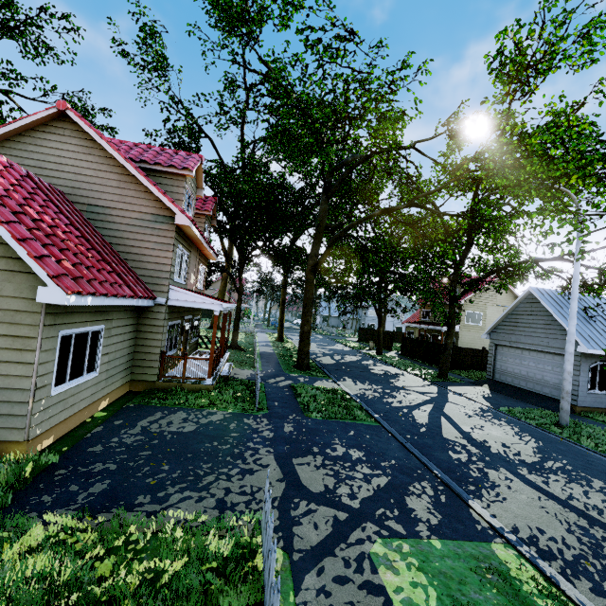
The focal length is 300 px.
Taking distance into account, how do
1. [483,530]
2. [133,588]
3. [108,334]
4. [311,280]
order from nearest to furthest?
[133,588] < [483,530] < [108,334] < [311,280]

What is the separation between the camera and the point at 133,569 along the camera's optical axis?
3621 millimetres

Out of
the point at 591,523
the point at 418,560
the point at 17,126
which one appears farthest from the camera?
the point at 17,126

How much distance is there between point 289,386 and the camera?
558 inches

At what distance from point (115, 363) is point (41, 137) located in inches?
324

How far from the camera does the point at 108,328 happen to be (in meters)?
8.69

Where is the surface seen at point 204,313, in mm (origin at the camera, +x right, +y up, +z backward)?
(-19073, -2099, -58406)

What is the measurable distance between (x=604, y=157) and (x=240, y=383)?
13.7 metres

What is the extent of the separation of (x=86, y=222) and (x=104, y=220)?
0.57 m

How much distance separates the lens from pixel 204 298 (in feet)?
37.0

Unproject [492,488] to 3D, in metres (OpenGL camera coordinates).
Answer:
(4.54, -4.42, -7.24)

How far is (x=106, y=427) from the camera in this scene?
758 centimetres

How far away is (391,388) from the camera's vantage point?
54.8ft

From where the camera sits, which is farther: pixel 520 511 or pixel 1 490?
pixel 520 511

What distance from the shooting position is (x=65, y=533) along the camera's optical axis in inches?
167

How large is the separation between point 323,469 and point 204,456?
8.87 ft

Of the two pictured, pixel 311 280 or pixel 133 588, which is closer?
pixel 133 588

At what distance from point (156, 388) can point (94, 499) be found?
621 cm

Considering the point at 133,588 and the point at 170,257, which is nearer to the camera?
the point at 133,588

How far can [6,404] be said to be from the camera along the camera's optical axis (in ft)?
19.1

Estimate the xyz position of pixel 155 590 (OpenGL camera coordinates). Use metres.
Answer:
(-1.66, -3.23, -3.41)

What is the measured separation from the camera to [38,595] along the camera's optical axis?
3199 millimetres

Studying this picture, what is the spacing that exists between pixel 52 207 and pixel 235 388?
27.4ft
